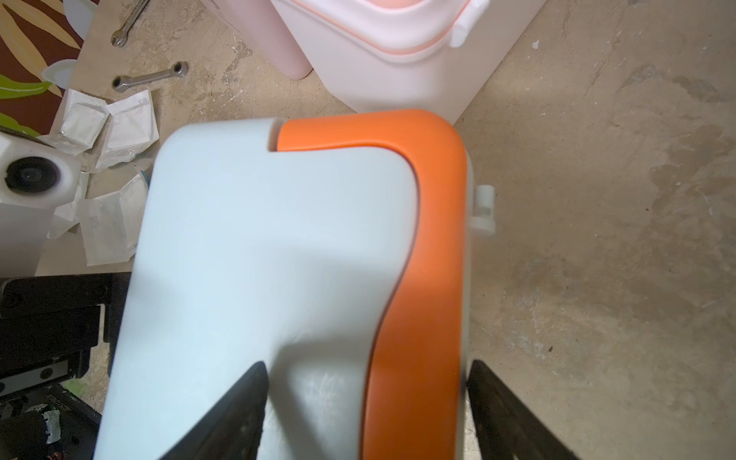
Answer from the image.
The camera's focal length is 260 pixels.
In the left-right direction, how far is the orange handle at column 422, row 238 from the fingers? 19 millimeters right
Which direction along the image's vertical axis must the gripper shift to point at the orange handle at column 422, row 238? up
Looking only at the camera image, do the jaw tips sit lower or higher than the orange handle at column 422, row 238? lower
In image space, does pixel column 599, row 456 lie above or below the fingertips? below
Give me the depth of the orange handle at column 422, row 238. 88 millimeters
